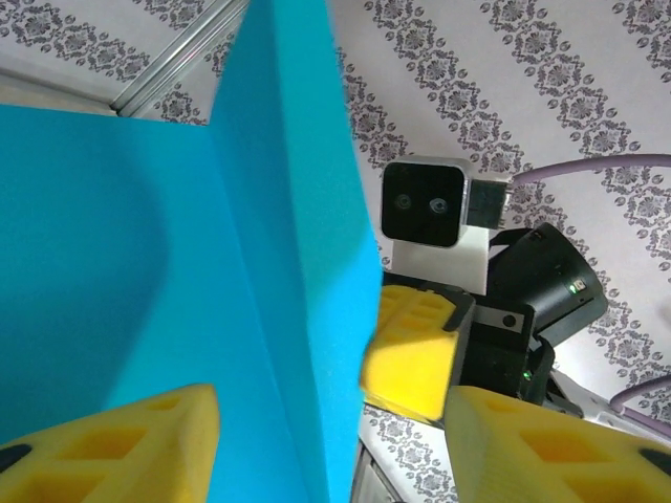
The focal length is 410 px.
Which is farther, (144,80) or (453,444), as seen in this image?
(144,80)

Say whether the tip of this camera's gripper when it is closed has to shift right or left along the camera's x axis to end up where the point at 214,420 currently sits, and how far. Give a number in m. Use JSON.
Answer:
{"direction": "left", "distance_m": 0.026}

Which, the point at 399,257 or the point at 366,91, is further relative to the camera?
the point at 366,91

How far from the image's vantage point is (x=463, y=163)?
19.8cm

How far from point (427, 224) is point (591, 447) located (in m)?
0.150

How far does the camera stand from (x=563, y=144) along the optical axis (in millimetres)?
612

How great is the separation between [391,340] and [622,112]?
637 mm

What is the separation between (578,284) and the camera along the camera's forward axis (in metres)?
0.249

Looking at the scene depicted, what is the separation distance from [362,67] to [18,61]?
49.7cm

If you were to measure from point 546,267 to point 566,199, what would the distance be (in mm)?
411

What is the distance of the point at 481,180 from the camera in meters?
0.195

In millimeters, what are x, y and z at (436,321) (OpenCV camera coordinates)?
(42, 26, 161)

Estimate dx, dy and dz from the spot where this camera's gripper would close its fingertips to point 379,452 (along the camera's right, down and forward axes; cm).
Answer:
(9.2, 33.0, 66.5)

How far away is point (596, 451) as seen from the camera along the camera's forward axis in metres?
0.065

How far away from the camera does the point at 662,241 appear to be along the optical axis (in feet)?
1.859

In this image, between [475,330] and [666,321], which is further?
[666,321]

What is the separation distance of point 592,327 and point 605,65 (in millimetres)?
378

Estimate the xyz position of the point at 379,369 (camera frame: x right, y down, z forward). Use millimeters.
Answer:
(17, 39, 140)

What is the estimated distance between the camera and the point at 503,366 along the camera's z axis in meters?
0.195

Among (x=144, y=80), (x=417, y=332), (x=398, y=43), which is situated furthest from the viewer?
(x=144, y=80)

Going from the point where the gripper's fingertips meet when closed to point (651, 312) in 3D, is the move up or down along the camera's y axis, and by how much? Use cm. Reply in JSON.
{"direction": "down", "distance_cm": 4.8}

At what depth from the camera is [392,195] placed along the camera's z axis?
0.211 metres

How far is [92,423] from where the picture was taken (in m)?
0.072

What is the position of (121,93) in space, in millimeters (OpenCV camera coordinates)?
(-378, -294, 745)

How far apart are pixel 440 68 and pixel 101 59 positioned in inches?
21.17

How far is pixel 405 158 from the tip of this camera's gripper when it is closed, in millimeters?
145

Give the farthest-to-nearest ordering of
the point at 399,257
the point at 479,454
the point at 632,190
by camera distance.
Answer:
the point at 632,190 → the point at 399,257 → the point at 479,454
